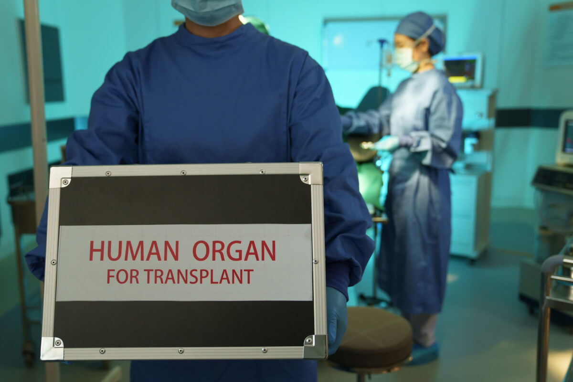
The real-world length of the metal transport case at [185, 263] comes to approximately 0.52 m.
